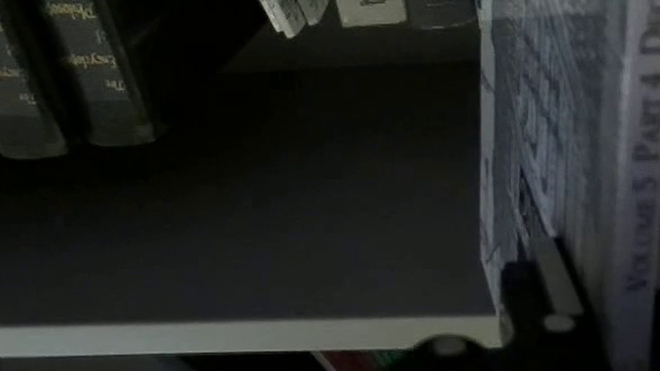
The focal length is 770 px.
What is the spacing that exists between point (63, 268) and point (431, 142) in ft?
0.82

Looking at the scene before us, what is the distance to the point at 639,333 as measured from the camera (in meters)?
0.11

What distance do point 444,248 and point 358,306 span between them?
0.213 feet

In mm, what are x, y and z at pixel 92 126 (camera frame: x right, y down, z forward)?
(-129, -33, 448)

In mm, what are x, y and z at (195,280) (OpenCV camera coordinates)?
(-75, 55, 457)

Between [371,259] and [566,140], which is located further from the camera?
[371,259]

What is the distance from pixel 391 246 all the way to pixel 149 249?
5.94 inches

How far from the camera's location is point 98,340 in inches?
17.43

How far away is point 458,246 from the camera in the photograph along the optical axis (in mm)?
441

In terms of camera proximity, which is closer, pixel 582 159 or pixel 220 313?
pixel 582 159

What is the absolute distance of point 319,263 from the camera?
1.472 ft

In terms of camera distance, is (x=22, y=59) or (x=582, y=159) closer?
(x=582, y=159)

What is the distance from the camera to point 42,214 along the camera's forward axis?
1.790ft

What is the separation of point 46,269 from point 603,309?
0.43 metres

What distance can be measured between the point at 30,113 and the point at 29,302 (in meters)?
0.11

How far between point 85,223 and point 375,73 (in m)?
0.26

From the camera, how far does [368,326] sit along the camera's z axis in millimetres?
403

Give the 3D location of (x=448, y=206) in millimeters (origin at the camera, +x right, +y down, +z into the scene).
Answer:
(75, 13, 475)

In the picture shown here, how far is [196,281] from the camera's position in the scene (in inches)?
17.90

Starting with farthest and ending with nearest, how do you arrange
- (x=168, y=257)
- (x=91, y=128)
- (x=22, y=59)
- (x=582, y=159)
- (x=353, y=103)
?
1. (x=353, y=103)
2. (x=168, y=257)
3. (x=91, y=128)
4. (x=22, y=59)
5. (x=582, y=159)

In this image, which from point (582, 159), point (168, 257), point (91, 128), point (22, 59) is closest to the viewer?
point (582, 159)

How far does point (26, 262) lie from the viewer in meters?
0.50

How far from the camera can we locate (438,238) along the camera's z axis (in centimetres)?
45.0
